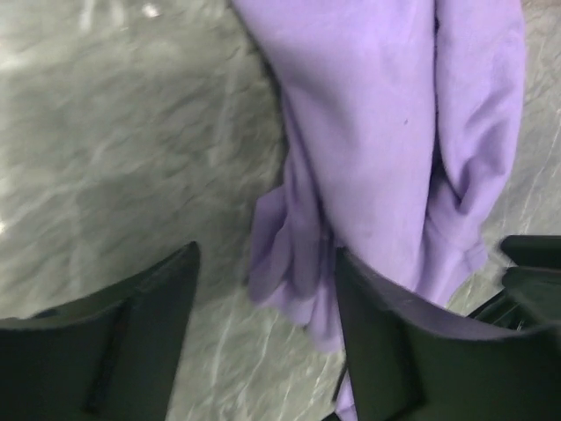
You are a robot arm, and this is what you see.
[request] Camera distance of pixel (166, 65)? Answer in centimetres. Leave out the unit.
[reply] 12.6
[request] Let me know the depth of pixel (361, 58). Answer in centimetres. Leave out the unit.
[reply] 12.8
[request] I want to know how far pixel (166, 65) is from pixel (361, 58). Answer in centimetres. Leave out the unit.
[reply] 7.2
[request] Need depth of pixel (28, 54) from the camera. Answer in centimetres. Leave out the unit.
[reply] 10.4
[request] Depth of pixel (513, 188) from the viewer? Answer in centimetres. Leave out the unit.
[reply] 30.7
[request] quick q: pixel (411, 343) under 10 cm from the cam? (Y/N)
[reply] Y.
